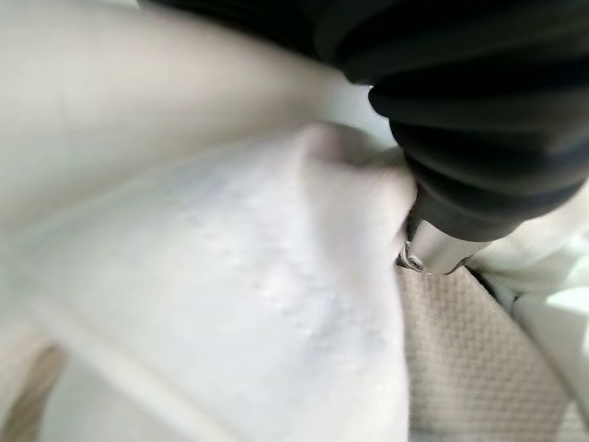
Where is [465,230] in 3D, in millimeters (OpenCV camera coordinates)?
(37, -1, 64)

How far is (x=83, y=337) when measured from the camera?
0.066 m

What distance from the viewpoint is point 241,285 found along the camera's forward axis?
0.224ft

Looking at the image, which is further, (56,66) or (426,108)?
(56,66)

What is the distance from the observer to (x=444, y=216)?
0.064 metres

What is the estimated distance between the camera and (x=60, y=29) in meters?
0.102

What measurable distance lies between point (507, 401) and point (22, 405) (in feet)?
0.433

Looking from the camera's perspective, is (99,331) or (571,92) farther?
(99,331)

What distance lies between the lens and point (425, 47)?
40 millimetres

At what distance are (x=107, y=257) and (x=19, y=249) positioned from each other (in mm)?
33

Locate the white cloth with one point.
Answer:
[231,277]

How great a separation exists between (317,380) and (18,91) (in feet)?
0.455

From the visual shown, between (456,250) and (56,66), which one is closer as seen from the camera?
(456,250)

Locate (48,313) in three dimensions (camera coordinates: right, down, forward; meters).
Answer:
(-0.060, 0.018, 0.068)

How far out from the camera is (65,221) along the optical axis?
7.7 centimetres

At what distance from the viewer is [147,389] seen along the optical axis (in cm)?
6.3

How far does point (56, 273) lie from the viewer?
6.9 cm

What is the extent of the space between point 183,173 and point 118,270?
0.030m
